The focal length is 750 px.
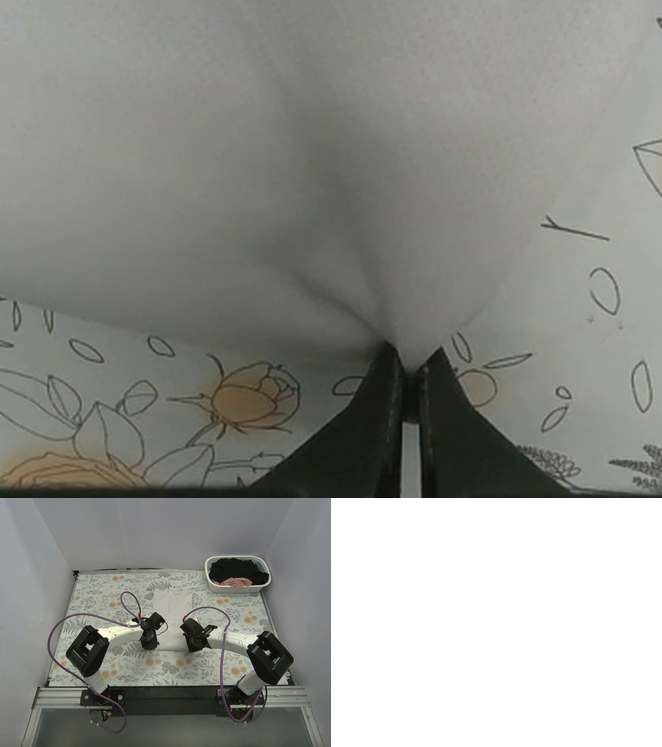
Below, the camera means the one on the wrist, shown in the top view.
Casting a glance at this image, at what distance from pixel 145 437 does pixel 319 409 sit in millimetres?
39

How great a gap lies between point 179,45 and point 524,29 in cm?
5.6

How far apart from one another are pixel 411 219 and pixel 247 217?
3.0 cm

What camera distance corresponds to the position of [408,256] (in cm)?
13.9

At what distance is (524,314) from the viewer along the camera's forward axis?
5.66 inches

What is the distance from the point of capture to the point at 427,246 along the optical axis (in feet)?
0.451

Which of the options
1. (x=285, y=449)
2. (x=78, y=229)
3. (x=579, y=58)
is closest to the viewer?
(x=579, y=58)

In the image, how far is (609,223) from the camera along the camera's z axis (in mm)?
134

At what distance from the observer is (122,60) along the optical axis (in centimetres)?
12.8

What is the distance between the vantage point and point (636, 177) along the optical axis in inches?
5.11

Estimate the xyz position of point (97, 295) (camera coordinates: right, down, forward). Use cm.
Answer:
(-4.5, 0.9, 15.0)

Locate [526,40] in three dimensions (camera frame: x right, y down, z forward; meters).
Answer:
(0.032, -0.034, 0.119)

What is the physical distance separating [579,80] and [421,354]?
0.061 meters

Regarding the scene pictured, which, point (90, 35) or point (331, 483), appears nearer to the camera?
point (331, 483)

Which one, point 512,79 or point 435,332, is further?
point 435,332

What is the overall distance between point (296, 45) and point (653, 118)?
62 mm

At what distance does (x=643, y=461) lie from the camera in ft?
0.511

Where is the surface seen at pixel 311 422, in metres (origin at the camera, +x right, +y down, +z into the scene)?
(-0.004, 0.037, 0.160)

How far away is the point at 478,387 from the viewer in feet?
0.499

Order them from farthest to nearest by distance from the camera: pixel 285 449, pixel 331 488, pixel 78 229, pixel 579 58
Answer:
pixel 285 449, pixel 78 229, pixel 579 58, pixel 331 488

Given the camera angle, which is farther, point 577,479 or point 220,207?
point 577,479

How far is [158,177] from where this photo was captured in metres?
0.137

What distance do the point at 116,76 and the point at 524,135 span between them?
0.069 m
